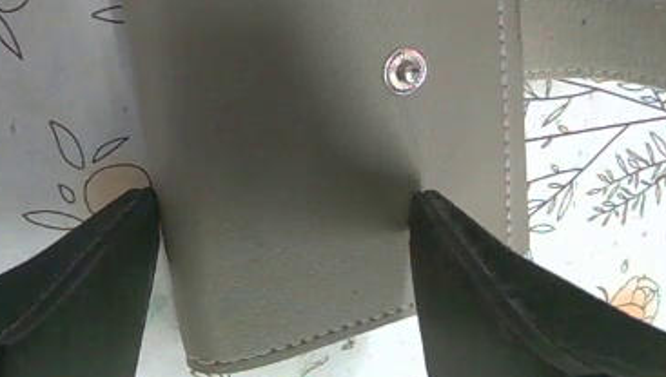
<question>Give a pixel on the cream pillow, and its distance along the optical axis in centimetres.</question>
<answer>There isn't a cream pillow in this view.</answer>
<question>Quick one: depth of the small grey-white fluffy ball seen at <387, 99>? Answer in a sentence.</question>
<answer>I don't see a small grey-white fluffy ball.</answer>
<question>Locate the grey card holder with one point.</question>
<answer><303, 11></answer>
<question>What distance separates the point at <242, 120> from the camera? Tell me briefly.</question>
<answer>Roughly 13.7 cm.</answer>
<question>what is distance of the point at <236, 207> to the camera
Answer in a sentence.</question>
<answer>I'd estimate 14.2 cm.</answer>
